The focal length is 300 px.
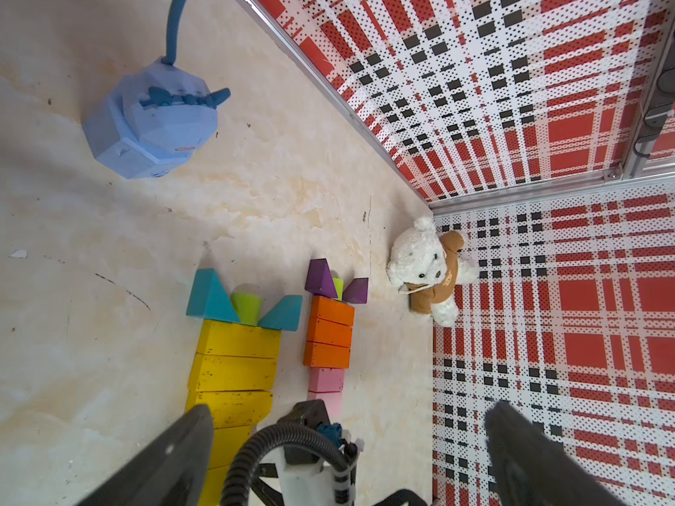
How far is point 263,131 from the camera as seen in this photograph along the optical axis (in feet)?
1.229

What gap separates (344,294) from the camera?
0.479m

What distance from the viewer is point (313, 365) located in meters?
0.396

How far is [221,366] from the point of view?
0.965 feet

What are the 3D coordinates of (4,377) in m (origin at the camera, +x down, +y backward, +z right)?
(0.072, -0.191, -0.204)

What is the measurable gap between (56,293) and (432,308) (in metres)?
0.700

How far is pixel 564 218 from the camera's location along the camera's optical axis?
2.386ft

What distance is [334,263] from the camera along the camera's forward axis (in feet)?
1.544

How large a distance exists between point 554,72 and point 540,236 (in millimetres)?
412

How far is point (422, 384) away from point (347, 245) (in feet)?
1.404

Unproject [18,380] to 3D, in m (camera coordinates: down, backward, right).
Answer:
(0.075, -0.196, -0.201)

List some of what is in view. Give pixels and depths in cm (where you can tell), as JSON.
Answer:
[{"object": "cord", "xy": [174, 28]}, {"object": "lime-green stub", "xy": [247, 304], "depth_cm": 32.2}]

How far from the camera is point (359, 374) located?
504mm

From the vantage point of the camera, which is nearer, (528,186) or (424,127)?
(424,127)

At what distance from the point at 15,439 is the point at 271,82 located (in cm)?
39.1

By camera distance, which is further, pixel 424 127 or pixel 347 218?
pixel 424 127

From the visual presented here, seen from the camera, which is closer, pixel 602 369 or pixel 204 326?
pixel 204 326

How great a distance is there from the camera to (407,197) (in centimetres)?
73.5
